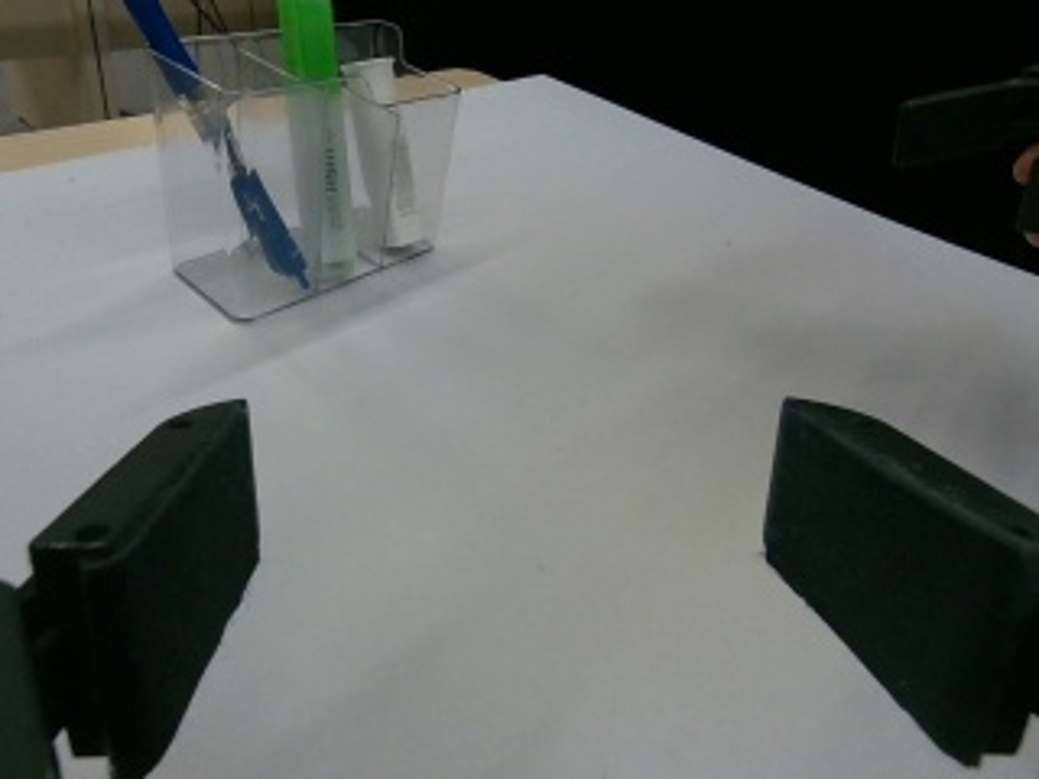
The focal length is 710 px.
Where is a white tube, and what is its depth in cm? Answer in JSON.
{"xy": [384, 150], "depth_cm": 31.5}
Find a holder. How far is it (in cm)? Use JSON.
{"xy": [339, 141], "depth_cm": 29.2}
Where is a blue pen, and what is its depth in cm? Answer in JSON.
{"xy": [176, 66], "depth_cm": 26.3}
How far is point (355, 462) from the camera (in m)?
0.260
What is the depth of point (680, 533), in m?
0.257
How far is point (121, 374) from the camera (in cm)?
27.7
